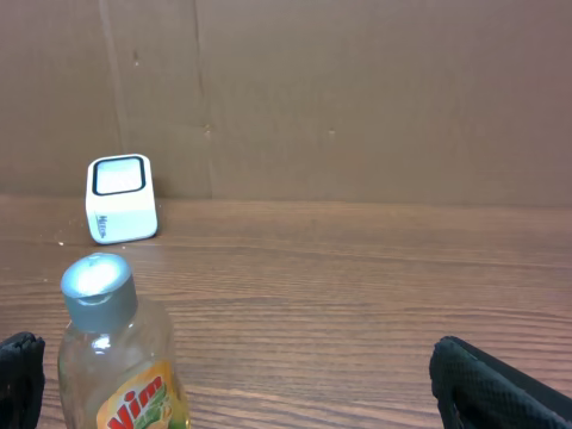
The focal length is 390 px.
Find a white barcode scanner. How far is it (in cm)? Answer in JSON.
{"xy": [122, 215], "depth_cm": 51.1}
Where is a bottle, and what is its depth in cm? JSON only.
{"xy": [122, 391], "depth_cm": 17.8}
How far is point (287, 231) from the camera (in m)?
0.538
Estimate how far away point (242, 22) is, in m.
0.534
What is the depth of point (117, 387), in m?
0.177
